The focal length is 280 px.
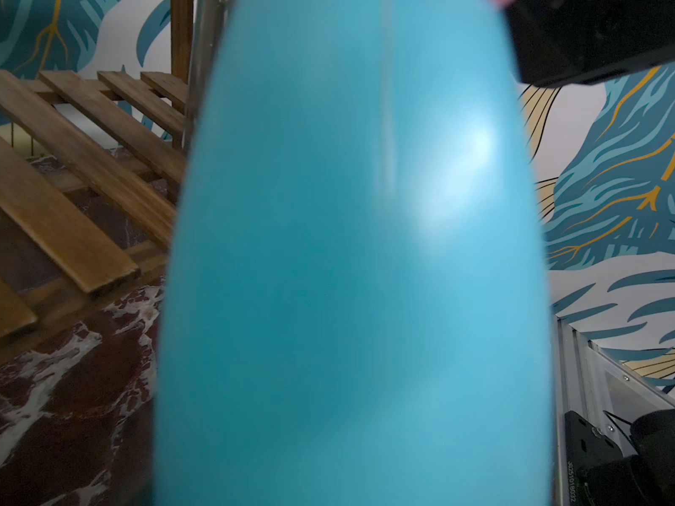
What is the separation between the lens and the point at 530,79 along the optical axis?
0.101m

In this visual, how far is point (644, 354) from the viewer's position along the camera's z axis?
0.510 m

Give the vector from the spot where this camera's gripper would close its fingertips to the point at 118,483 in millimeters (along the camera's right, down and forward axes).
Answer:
(-153, 100, 102)

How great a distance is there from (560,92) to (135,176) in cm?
56.9

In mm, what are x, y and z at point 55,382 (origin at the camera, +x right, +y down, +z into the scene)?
(-220, 95, 222)

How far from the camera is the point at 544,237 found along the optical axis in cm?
52.1

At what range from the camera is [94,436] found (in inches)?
8.23

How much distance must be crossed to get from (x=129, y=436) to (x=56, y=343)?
0.330 ft

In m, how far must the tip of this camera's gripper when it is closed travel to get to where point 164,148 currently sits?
0.223

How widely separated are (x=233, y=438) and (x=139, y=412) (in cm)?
23.2

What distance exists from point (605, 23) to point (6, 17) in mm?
529

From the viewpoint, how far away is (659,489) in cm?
24.9

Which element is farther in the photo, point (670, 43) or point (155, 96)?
point (155, 96)

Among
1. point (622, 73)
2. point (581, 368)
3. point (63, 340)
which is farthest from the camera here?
point (581, 368)

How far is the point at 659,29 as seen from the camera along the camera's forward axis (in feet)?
0.261

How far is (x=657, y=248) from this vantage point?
44.4cm

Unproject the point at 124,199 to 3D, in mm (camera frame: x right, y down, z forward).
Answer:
(-127, -30, 169)

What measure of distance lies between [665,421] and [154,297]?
0.501 metres

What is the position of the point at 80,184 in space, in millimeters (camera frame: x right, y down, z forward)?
(-156, -39, 172)

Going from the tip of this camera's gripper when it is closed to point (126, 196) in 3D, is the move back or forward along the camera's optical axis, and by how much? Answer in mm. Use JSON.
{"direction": "forward", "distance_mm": 76}

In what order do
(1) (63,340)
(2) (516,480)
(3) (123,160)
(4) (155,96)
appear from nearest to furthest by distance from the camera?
(2) (516,480), (3) (123,160), (1) (63,340), (4) (155,96)

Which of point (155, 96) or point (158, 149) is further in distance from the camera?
point (155, 96)

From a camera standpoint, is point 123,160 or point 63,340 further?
point 63,340

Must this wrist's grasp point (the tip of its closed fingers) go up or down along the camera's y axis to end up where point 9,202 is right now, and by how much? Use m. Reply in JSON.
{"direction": "up", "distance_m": 0.074}

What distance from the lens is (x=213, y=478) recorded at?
0.209ft

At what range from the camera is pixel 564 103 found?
437mm

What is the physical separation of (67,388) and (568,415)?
21.97 inches
